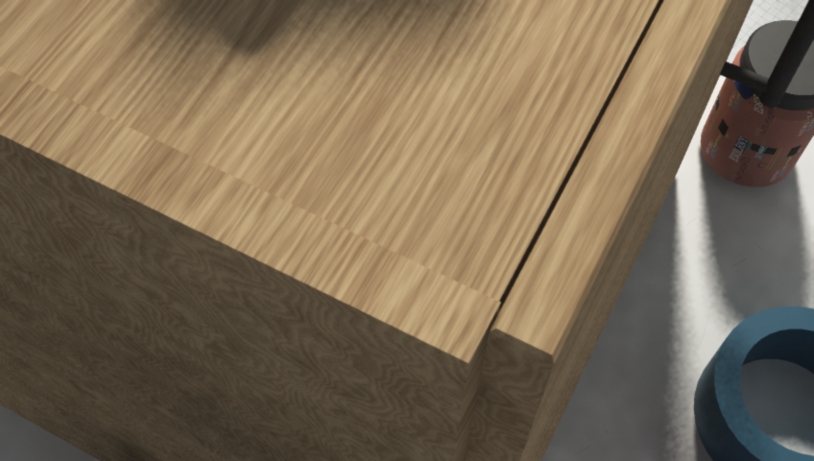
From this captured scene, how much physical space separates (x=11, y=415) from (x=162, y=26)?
463 millimetres

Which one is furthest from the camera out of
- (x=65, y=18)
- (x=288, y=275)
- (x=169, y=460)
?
(x=169, y=460)

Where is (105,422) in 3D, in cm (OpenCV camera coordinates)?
(-14.1, 9.0, 48.5)

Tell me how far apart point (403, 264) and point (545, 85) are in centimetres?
5.5

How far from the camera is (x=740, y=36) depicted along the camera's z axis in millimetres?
1580

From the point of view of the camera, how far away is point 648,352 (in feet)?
2.143

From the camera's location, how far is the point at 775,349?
637 millimetres

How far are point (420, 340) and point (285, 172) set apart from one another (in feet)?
0.157

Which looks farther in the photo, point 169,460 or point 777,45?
point 777,45

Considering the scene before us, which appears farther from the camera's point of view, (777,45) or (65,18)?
(777,45)

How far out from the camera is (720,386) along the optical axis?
0.592 metres

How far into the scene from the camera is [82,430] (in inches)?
21.63

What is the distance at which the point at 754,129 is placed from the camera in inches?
25.72

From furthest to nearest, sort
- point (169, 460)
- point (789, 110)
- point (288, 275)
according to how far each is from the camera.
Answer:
point (789, 110) > point (169, 460) > point (288, 275)

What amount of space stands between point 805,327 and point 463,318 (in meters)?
0.465

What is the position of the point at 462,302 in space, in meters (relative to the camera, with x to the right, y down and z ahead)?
(0.011, 0.014, 0.205)

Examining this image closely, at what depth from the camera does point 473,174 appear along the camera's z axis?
0.220 meters

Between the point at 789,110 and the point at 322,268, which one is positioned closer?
the point at 322,268

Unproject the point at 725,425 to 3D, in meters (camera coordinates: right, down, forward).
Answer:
(0.179, 0.110, 0.585)

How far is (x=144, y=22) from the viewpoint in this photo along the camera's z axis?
9.42 inches

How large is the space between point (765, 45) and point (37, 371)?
0.458 meters

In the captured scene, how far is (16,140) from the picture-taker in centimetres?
22.3

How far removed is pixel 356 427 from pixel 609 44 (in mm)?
119
